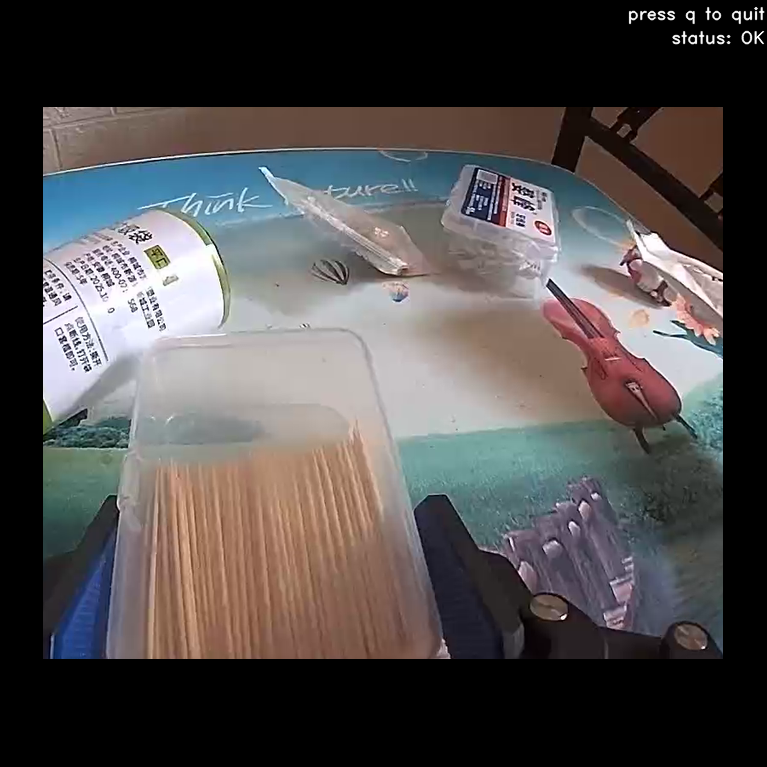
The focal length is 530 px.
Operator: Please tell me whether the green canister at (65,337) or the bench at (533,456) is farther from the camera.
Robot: The bench
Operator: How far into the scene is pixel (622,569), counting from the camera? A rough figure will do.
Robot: Approx. 13 centimetres
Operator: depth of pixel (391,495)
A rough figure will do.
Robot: Approx. 11 centimetres
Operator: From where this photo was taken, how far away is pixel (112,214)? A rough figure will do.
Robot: Approx. 23 centimetres
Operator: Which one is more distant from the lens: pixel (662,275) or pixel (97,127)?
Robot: Pixel (97,127)
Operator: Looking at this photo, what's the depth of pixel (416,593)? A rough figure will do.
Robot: Approx. 10 centimetres
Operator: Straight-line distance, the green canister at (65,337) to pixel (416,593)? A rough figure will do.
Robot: Approx. 10 centimetres
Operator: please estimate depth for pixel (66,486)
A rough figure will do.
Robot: Approx. 12 centimetres
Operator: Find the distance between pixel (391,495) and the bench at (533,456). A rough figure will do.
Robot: Approx. 6 centimetres
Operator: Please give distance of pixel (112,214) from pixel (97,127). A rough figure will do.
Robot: Approx. 51 centimetres
